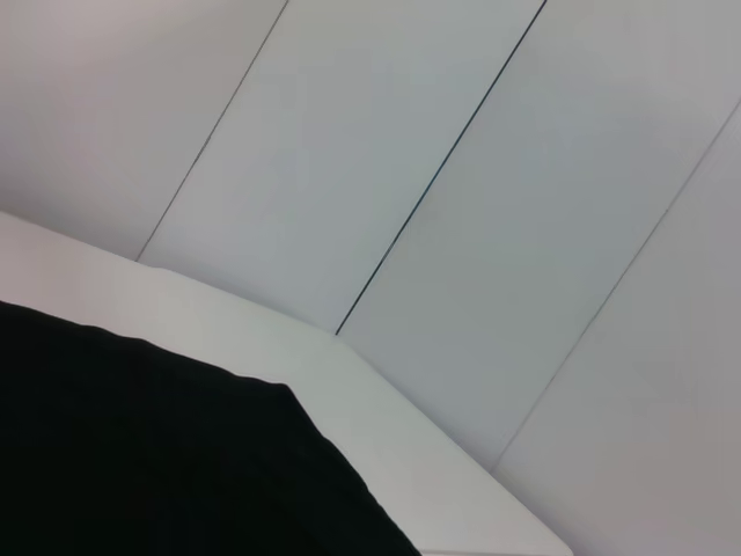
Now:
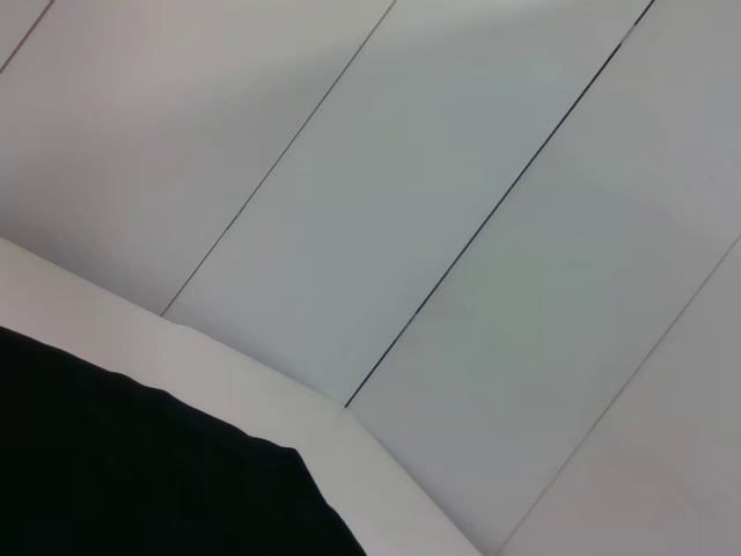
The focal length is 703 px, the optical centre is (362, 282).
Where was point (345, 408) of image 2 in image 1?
[336, 335]
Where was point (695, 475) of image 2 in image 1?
[688, 371]
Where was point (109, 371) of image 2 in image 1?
[80, 324]
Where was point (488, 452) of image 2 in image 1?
[481, 366]
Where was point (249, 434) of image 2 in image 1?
[236, 374]
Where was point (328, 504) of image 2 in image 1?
[323, 436]
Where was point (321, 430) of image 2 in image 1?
[312, 360]
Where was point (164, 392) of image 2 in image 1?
[143, 340]
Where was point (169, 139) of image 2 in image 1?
[120, 72]
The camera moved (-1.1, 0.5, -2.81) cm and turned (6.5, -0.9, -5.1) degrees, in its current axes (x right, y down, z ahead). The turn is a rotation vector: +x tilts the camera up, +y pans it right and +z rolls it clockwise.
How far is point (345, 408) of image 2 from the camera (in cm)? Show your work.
Match in image 1: (336, 335)
Lens distortion: small
Corrected for the turn = (336, 335) rotated by (-6.5, 0.9, 5.1) degrees = (338, 414)
Disparity in x = 338 - 345 = -7 px, too small to triangulate
Depth by eye ~ 124.7 cm
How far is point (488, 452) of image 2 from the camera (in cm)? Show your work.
Match in image 1: (481, 366)
Lens distortion: small
Corrected for the turn = (481, 366) rotated by (-6.5, 0.9, 5.1) degrees = (483, 460)
Disparity in y = 460 - 452 = 8 px, too small to triangulate
Depth by eye ~ 107.3 cm
